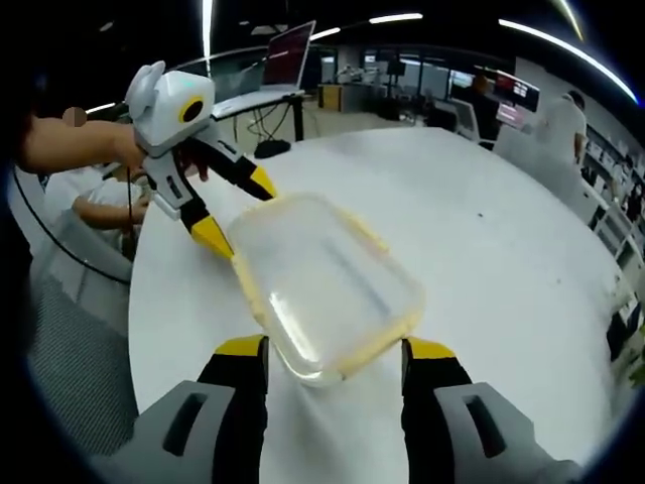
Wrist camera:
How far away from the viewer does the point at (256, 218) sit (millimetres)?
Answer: Around 218 mm.
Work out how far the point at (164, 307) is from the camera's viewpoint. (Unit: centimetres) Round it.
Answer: Looks like 20 cm.
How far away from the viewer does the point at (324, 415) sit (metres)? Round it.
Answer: The camera is 0.13 m from the point at (324, 415).
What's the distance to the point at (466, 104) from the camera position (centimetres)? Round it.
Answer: Around 143 cm.
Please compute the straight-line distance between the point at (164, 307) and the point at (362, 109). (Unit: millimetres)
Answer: ~5210 mm
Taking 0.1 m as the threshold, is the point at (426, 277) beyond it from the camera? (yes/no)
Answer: yes
